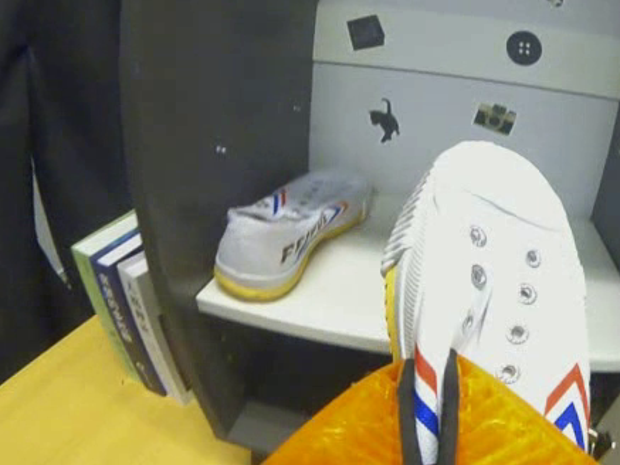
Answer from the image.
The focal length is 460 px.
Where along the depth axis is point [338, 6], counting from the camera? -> 17.9 inches
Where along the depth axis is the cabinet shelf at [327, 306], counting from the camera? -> 13.3 inches
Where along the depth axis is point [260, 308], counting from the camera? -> 13.2 inches
